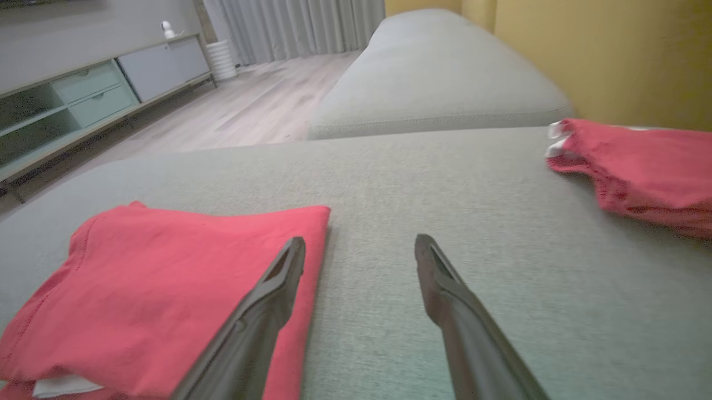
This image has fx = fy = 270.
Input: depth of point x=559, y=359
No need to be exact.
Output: I'd say 14 cm.
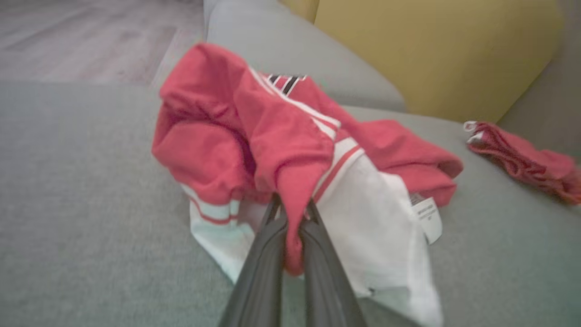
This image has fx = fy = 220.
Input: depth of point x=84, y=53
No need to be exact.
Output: I'd say 111 cm.
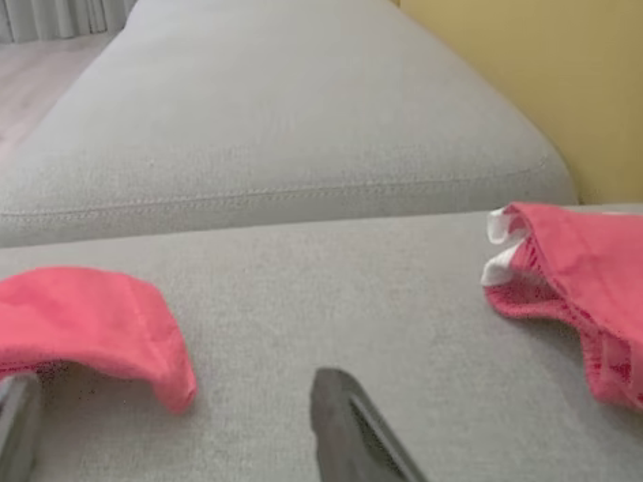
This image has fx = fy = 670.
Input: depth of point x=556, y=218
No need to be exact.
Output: I'd say 30 cm.
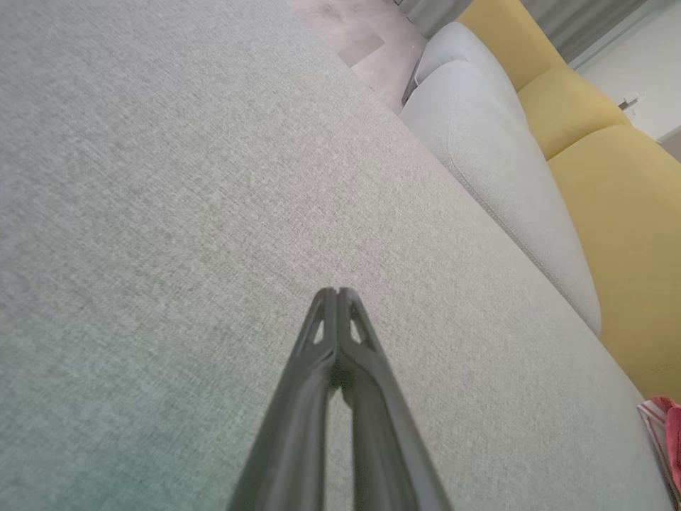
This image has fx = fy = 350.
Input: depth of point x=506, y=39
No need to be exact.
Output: I'd say 236 cm.
